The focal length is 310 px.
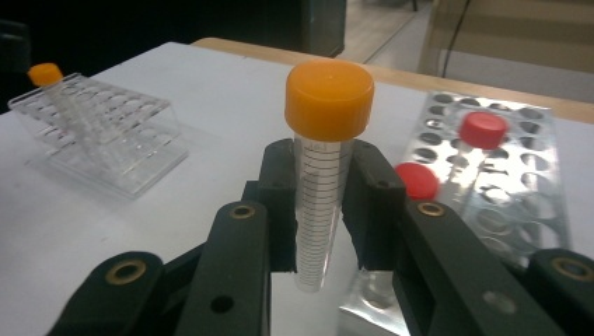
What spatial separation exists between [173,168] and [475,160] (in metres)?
0.294

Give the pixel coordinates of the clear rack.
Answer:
(105, 140)

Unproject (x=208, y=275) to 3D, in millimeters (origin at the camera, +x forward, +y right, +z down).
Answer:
(53, -16, 19)

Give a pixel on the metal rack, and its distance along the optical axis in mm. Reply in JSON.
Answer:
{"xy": [513, 216], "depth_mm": 181}

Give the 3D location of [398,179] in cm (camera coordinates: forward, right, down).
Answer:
(7.9, 2.6, 0.3)

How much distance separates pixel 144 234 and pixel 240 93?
0.263 m

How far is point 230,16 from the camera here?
1294mm

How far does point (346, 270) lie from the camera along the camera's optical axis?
0.238 meters

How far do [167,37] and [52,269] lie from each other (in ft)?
3.353

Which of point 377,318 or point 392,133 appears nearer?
point 377,318

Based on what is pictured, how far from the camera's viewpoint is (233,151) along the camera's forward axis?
0.356m

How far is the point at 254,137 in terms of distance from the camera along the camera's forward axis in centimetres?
37.5

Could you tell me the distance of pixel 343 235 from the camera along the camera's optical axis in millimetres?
263

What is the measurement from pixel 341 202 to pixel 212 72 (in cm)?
48.9

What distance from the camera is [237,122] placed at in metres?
0.403

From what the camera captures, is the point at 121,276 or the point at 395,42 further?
the point at 395,42

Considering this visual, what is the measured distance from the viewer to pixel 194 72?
0.526 meters

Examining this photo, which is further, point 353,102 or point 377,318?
point 377,318

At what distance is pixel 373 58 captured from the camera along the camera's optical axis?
2201mm
